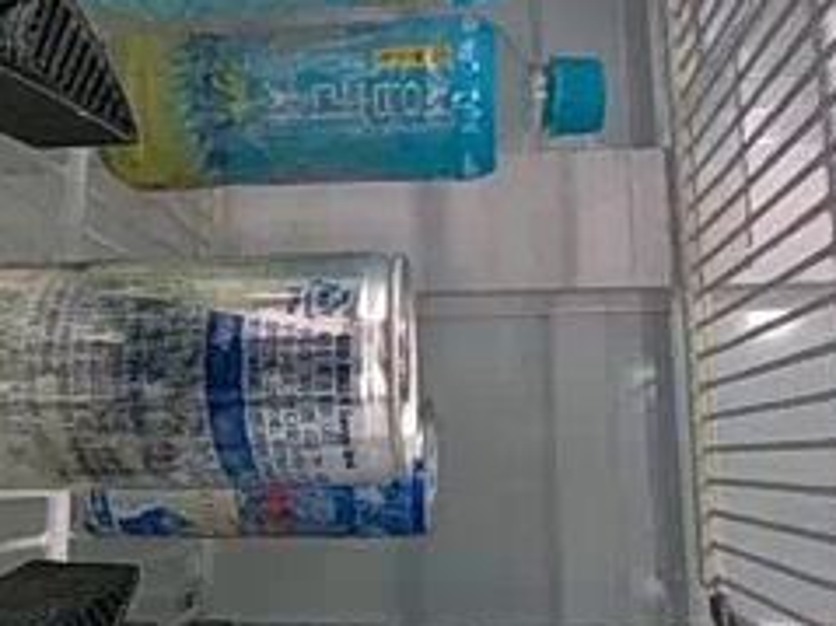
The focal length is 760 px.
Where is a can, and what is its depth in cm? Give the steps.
Pixel: (124, 375)
Endpoints: (97, 264), (101, 484)
Size in pixels = sqrt((101 - 97)^2 + (484 - 264)^2) = 220 px
Actual size ≈ 4.8 cm
Depth = focal length * actual size / size in pixels = 760 * 4.8 / 220 = 16.6 cm
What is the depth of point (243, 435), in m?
0.153
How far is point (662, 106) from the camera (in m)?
0.461
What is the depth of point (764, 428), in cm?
42.7
